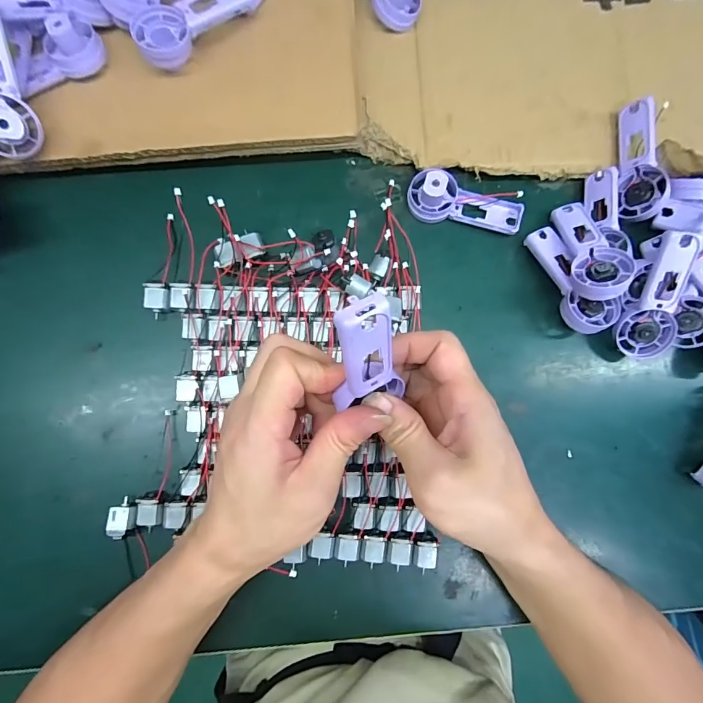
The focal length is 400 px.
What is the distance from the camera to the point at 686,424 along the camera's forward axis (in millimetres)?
322

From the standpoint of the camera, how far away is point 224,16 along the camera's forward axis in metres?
0.314

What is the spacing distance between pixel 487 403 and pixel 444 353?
1.34 inches

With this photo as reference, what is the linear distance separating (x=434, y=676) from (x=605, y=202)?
404 mm

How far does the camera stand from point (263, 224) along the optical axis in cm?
32.9

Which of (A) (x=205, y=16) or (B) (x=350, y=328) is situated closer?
(B) (x=350, y=328)

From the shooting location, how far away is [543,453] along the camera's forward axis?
316 mm

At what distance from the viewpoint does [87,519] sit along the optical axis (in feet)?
0.978

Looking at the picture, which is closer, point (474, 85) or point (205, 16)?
point (205, 16)

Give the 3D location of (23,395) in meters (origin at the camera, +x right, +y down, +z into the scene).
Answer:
(-0.256, 0.035, 0.311)

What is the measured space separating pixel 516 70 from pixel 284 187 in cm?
22.3

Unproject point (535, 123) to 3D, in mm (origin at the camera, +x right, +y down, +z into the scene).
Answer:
(155, -190, 341)

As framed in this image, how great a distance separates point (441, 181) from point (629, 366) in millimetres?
218

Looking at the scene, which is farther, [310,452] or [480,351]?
[480,351]

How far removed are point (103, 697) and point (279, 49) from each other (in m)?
0.452

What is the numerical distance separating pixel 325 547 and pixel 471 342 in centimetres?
19.8

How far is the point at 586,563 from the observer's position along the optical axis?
217 mm

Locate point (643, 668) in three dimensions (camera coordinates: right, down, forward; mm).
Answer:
(175, 190, 224)

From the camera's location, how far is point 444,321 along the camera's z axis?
32.8cm

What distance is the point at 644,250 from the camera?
12.93 inches

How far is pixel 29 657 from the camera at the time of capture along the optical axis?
0.274 metres

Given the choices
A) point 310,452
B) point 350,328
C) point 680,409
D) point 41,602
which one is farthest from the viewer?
point 680,409

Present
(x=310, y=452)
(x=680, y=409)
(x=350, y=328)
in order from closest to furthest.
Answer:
(x=350, y=328) → (x=310, y=452) → (x=680, y=409)
